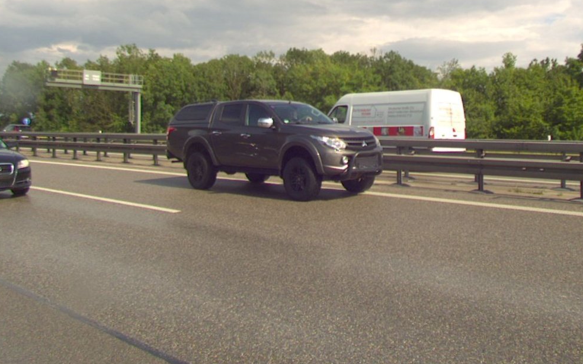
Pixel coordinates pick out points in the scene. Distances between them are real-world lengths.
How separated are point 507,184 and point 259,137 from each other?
19.1 ft

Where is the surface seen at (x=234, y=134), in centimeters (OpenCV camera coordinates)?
(-113, -93, 1181)

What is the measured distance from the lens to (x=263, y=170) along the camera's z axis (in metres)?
11.3

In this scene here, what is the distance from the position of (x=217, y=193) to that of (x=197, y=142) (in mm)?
1279

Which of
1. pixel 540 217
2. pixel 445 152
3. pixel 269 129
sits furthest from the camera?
pixel 445 152

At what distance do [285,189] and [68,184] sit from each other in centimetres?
657

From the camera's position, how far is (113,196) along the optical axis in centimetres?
1182

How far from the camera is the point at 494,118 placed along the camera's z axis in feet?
50.2

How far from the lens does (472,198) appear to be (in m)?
10.6

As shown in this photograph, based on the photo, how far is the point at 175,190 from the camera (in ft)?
42.3

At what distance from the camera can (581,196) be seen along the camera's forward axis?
432 inches

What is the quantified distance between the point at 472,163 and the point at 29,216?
7782 mm

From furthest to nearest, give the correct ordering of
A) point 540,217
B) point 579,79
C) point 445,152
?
point 579,79, point 445,152, point 540,217

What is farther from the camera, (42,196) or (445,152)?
(445,152)

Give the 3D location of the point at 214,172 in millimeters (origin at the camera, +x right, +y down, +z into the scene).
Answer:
(-1731, -223, 13665)

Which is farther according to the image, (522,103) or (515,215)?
(522,103)

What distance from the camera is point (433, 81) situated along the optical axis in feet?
185

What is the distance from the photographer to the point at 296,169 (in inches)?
423

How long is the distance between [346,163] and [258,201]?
1739 mm

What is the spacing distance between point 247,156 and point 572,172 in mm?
5930

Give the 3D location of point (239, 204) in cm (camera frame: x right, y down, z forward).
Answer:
(-89, 36, 1046)

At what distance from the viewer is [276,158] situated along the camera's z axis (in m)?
10.9

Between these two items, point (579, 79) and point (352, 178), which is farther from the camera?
point (579, 79)
